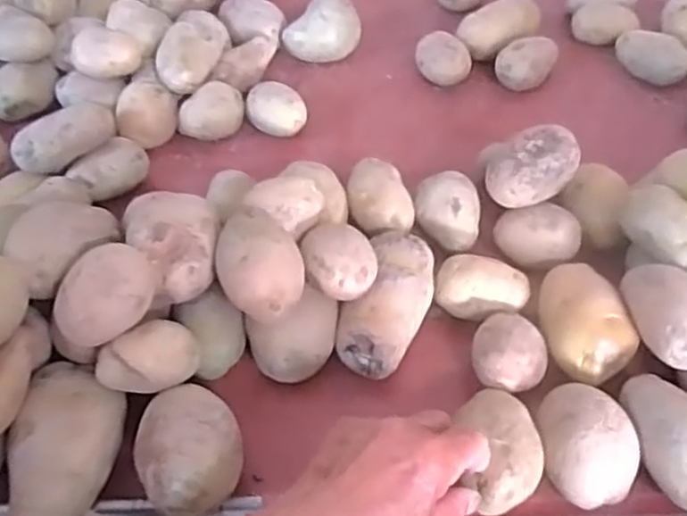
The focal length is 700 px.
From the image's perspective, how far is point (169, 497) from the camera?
0.383 m

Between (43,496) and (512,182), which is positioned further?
(512,182)

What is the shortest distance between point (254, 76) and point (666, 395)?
0.462 meters

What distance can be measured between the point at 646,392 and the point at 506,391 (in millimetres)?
88

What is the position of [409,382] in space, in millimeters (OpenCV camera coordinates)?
(48, 90, 504)

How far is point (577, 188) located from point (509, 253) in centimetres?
7.9

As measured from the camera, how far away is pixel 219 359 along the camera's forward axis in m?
0.478

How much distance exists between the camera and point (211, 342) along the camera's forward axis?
0.468 metres

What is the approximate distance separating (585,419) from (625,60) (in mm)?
438

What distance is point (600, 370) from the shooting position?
0.469m

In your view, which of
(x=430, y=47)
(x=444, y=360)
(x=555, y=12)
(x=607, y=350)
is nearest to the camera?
(x=607, y=350)

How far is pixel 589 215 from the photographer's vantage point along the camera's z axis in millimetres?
554

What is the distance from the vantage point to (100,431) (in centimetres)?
41.5

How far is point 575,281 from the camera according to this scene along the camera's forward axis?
0.489m

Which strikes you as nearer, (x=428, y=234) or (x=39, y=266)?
(x=39, y=266)

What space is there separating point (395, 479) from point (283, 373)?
0.158 m

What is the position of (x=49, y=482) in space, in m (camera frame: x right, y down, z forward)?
(-0.168, 0.128, 0.398)

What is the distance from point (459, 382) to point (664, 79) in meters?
0.393

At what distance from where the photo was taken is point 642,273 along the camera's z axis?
0.476 meters

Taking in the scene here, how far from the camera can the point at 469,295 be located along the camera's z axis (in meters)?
0.506

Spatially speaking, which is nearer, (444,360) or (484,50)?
(444,360)

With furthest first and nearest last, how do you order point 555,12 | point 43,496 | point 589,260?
point 555,12 > point 589,260 > point 43,496

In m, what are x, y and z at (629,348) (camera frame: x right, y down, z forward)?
(0.193, 0.061, 0.471)
